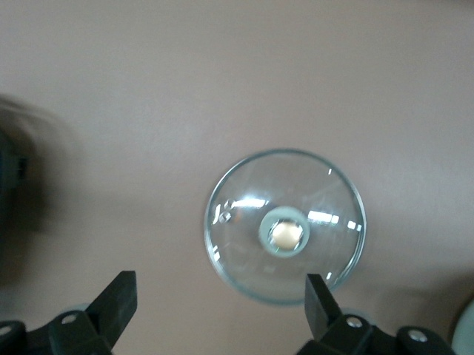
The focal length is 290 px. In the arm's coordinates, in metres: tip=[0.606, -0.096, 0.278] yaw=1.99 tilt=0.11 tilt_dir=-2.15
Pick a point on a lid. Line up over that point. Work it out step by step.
Lid: at (244, 191)
Where the gripper would land: (244, 221)
Gap right in the picture ≈ 0.001 m
Gap up in the picture ≈ 0.047 m
Picture right, in the arm's axes = (cos(yaw), sin(yaw)) = (cos(1.99), sin(1.99)) = (-0.407, 0.913)
Picture up, in the arm's axes = (-sin(yaw), cos(yaw)) = (-0.913, -0.407)
Move = gap right × picture right + gap up × picture up = 0.001 × (-0.407, 0.913) + 0.047 × (-0.913, -0.407) = (-0.043, -0.018) m
Goal = tip + move = (0.606, -0.096) + (-0.043, -0.018) = (0.563, -0.114) m
Distance to move = √((-0.043)² + (-0.018)²) = 0.047 m
Lined up before the move (within 0.02 m)? 0.047 ≥ 0.02, so no
